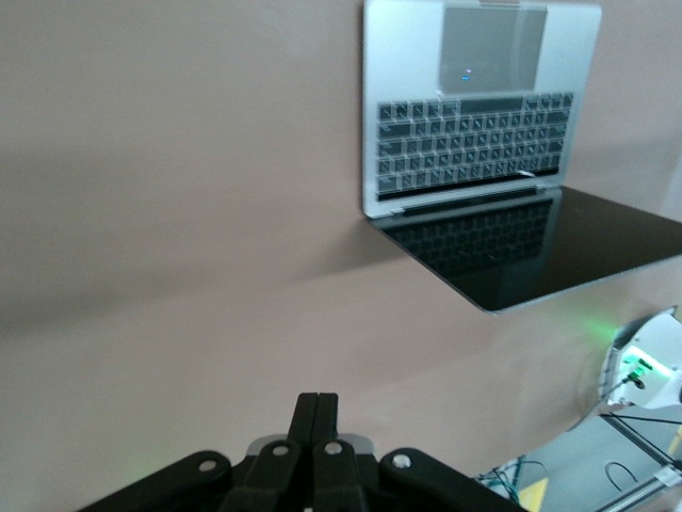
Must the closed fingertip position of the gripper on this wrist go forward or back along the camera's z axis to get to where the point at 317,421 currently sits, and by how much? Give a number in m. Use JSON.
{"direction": "back", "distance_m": 0.029}

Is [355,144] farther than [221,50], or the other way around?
[355,144]

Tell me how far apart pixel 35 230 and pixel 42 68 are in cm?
12.6

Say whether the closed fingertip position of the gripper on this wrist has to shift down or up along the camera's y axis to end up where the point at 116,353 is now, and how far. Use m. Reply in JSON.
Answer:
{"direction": "down", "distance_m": 0.030}

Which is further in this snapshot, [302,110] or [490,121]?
[490,121]

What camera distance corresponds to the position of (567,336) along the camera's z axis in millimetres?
743

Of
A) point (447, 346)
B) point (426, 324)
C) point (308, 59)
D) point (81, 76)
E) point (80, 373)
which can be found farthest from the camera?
point (447, 346)

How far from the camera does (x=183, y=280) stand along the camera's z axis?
40.7cm

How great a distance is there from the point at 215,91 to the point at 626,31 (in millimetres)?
498

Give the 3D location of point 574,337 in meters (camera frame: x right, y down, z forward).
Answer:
(0.425, 0.142, 0.756)

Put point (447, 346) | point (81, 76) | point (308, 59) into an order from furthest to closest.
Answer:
point (447, 346) → point (308, 59) → point (81, 76)

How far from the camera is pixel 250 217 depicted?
408 millimetres

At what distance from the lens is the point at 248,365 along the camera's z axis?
0.48 meters

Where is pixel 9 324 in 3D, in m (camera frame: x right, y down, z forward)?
(-0.294, 0.056, 0.358)

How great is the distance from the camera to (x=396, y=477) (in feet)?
0.34

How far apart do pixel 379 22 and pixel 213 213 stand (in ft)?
0.77

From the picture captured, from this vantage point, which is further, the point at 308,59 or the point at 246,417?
the point at 246,417

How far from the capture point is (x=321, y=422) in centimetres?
13.5

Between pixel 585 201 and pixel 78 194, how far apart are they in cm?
54.1

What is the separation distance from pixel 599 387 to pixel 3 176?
3.436 ft

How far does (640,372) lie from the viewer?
33.54 inches

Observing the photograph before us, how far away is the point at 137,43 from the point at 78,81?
0.175ft

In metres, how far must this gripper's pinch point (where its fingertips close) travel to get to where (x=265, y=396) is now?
0.37

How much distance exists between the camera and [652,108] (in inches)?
22.78

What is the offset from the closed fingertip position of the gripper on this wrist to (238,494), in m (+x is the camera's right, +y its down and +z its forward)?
(-0.013, -0.010, -0.073)

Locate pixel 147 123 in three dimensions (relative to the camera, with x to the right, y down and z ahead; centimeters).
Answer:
(-16.3, -11.4, 33.9)

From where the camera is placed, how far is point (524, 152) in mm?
512
